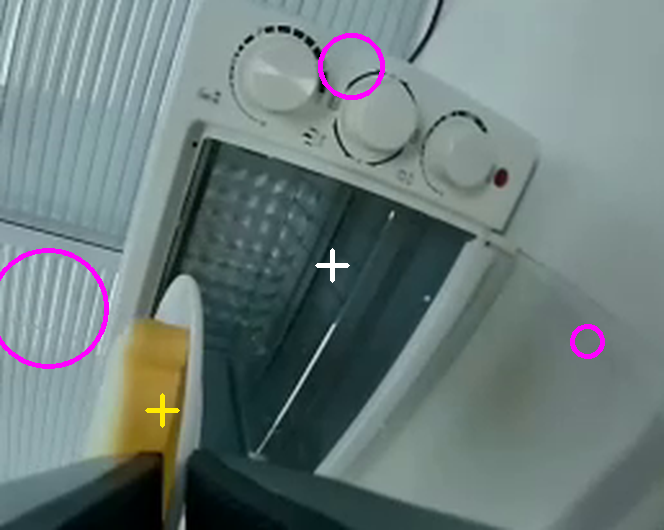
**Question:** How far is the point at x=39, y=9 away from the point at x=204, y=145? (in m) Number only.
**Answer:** 0.356

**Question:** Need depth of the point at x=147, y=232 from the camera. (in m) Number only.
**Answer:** 0.210

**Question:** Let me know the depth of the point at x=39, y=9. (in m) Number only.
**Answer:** 0.315

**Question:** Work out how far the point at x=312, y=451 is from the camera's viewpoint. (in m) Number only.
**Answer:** 0.393

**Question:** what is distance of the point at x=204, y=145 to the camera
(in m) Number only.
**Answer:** 0.214

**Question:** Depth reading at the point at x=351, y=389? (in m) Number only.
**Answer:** 0.378

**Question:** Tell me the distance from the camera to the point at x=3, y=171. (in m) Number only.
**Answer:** 0.365

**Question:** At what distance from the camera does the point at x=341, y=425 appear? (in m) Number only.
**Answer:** 0.377

